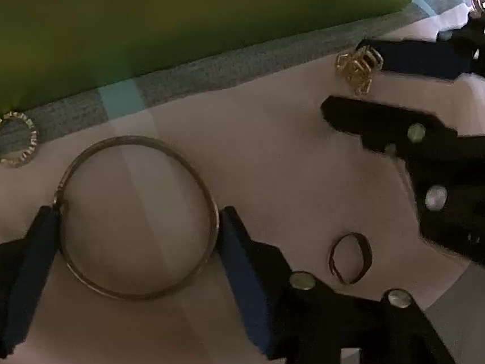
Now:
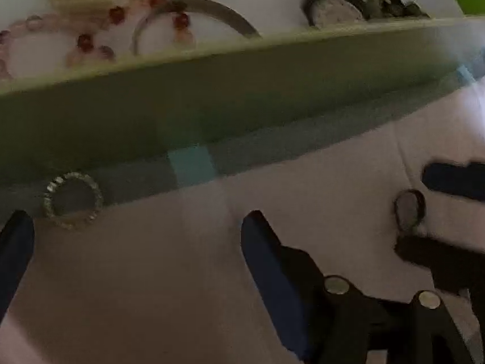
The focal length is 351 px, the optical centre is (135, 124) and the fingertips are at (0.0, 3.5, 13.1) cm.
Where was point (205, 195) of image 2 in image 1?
[136, 125]
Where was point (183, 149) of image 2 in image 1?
[112, 84]
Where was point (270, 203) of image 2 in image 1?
[199, 127]
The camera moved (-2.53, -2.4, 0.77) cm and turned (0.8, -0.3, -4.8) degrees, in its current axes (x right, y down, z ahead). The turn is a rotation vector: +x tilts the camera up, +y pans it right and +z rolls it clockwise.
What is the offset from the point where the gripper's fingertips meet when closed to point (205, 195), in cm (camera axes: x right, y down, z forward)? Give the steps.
Match in image 1: (136, 125)
Lens distortion: small
Corrected for the turn = (136, 125) rotated by (-0.8, 0.3, 4.8) degrees = (138, 130)
Parallax in x = 138 - 205 = -67 px
Pixels from centre = 138 - 135 = 3 px
Depth = (focal length * move right - pixels from centre * move ahead) / parallax = (351 * (-2.53) - 3 * 0.77) / (-67) = (-888.03 - 2.31) / (-67) = -890.34 / (-67) = 13.3 cm
Right of the camera = (x - centre x) * depth / focal length = (205 - 135) * 13.3 / 351 = 2.7 cm
Down from the camera = (y - centre y) * depth / focal length = (195 - 124) * 13.3 / 351 = 2.7 cm
From the fingertips = (right, down, depth) - fingertips = (2.7, 2.7, 13.3) - (0.0, 3.5, 13.1) = (2.7, -0.8, 0.2) cm
Between the fingers? maybe
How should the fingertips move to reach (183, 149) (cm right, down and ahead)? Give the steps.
Match in image 1: (112, 84)
Lens distortion: small
Corrected for the turn = (112, 84) rotated by (-0.8, 0.3, 4.8) degrees = (117, 87)
Parallax in x = 117 - 183 = -66 px
Pixels from centre = 117 - 135 = -18 px
Depth = (focal length * move right - pixels from centre * move ahead) / parallax = (351 * (-2.53) - (-18) * 0.77) / (-66) = (-888.03 - (-13.86)) / (-66) = -874.17 / (-66) = 13.2 cm
Right of the camera = (x - centre x) * depth / focal length = (183 - 135) * 13.2 / 351 = 1.8 cm
Down from the camera = (y - centre y) * depth / focal length = (149 - 124) * 13.2 / 351 = 0.9 cm
From the fingertips = (right, down, depth) - fingertips = (1.8, 0.9, 13.2) - (0.0, 3.5, 13.1) = (1.8, -2.6, 0.1) cm
Between the fingers? no
